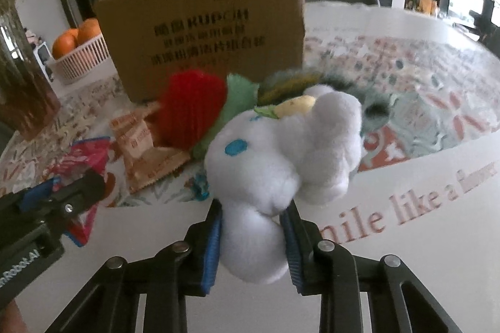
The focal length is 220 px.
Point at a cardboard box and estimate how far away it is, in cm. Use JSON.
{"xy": [230, 15], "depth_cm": 20.5}
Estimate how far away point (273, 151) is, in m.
0.110
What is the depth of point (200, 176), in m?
0.190
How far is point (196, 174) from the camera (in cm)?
19.2
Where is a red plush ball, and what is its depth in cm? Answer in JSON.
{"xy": [192, 102], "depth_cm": 17.1}
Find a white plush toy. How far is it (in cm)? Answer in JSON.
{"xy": [261, 160], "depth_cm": 10.7}
